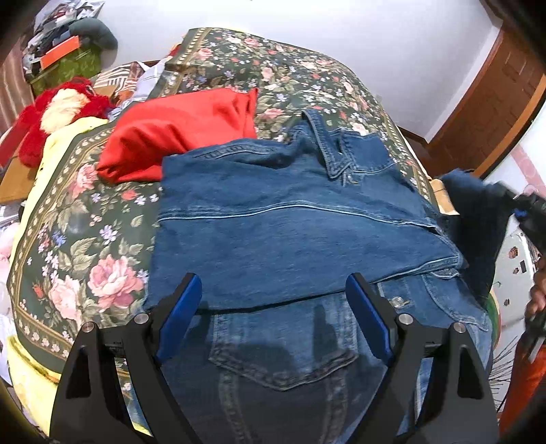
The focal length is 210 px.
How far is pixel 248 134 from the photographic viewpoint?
0.984 ft

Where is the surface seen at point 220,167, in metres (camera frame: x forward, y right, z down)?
(0.248, -0.066, -0.065)

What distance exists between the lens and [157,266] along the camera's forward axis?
183 millimetres

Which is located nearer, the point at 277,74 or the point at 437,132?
the point at 277,74

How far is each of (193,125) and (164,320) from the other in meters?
0.270

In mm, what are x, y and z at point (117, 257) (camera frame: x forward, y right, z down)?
(176, -167, 40)

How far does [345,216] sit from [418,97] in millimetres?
2062

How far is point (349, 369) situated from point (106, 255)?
0.818 ft

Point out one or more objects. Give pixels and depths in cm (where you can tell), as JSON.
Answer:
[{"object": "bed", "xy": [85, 239]}, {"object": "red garment", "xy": [181, 133], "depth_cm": 23.3}, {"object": "collar", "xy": [327, 146], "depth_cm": 28.4}, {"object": "chest pocket", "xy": [283, 365], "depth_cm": 12.0}, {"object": "denim jacket", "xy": [290, 221], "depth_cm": 21.5}]

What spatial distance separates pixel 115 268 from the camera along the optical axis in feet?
0.554

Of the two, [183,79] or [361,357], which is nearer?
[361,357]

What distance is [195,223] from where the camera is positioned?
0.695 ft

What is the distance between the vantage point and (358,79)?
2.152ft

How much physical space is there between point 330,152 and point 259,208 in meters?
0.141

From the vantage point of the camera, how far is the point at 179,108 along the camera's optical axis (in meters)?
0.283

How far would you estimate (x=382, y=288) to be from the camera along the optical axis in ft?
0.553

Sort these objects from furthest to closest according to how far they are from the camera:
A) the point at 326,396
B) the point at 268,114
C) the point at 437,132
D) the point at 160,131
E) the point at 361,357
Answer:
the point at 437,132
the point at 268,114
the point at 160,131
the point at 361,357
the point at 326,396

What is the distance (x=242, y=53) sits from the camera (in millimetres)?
465
